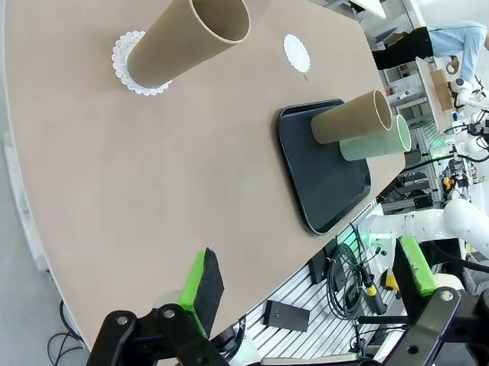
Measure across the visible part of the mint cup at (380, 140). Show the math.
Physical size ≈ 17.5 cm
Edges: (341, 153), (408, 131)
Size in pixels = √((408 - 341)² + (153 - 131)²) = 71 px
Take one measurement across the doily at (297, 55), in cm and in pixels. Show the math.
Physical size ≈ 9.7 cm
Edges: (287, 35), (306, 71)
Size in pixels = √((306 - 287)² + (71 - 35)²) = 41 px
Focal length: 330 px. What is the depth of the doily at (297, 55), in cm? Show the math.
Distance from the camera = focal length · physical size / size in pixels = 330 · 9.7 / 41 = 78.1 cm
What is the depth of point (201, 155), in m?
0.457
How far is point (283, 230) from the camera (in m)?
0.557
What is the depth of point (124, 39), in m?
0.388
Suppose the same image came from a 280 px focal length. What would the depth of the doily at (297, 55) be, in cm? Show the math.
Distance from the camera = focal length · physical size / size in pixels = 280 · 9.7 / 41 = 66.2 cm
